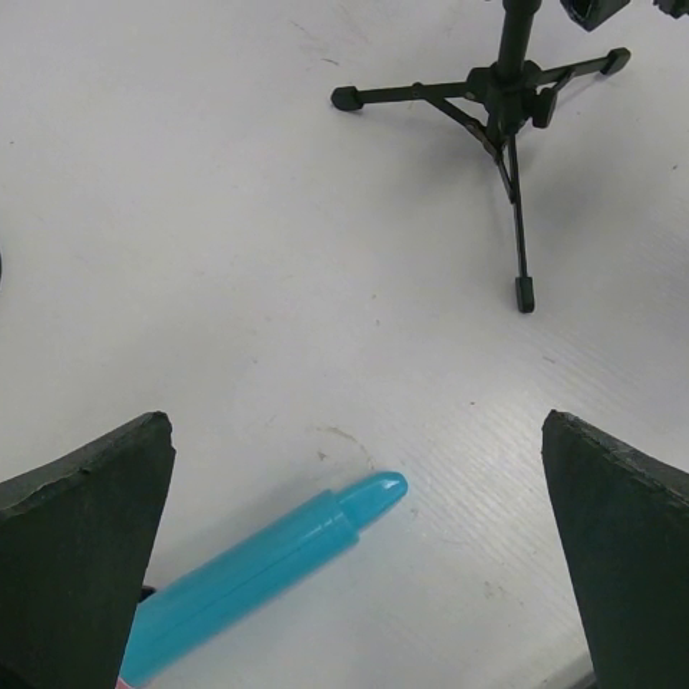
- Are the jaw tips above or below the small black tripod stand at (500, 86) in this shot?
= Below
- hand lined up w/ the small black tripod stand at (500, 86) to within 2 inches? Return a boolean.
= False
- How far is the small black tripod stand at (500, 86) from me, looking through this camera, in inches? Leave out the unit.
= 13.2
